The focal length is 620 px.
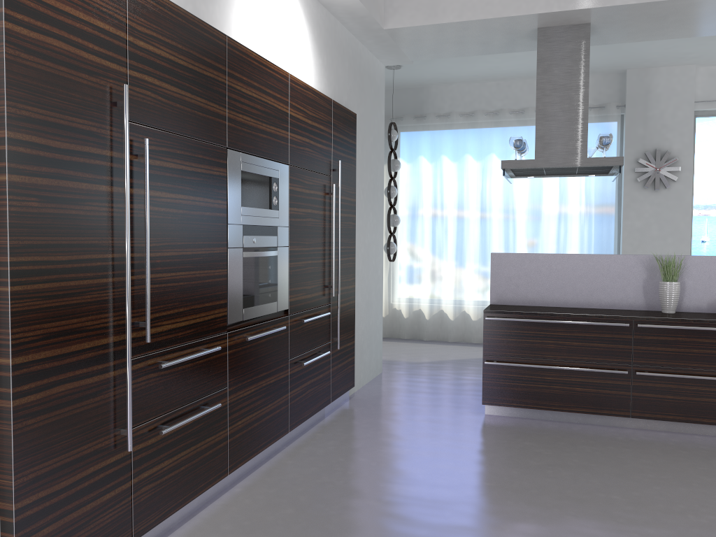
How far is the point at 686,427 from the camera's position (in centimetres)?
457

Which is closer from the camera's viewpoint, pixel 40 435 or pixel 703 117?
pixel 40 435

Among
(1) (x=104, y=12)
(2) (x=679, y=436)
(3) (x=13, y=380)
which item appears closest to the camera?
(3) (x=13, y=380)

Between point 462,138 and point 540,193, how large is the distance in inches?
49.6

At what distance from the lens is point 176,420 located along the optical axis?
9.69 feet

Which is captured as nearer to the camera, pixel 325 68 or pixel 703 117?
pixel 325 68

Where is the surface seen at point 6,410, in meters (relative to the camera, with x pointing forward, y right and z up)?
(2.07, -1.17, -0.48)

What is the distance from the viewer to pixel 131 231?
2613 millimetres

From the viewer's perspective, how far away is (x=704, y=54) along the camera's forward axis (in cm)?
696

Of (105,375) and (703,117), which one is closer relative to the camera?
(105,375)

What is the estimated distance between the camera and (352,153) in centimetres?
530

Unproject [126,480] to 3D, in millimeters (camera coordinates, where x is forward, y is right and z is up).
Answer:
(2623, -978, -895)

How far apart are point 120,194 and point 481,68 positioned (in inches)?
236

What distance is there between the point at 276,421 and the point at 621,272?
9.90 feet

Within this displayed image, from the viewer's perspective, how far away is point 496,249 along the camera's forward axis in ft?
27.0

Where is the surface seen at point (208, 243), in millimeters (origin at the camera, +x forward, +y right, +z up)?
(3183, -770, 127)

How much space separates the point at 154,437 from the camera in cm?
280

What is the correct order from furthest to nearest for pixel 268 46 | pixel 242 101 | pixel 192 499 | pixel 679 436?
1. pixel 679 436
2. pixel 268 46
3. pixel 242 101
4. pixel 192 499

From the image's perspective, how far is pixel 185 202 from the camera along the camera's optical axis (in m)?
2.99

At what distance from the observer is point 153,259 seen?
2761 millimetres

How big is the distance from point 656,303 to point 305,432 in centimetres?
296

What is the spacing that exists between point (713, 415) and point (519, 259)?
184 cm

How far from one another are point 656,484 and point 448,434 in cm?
140
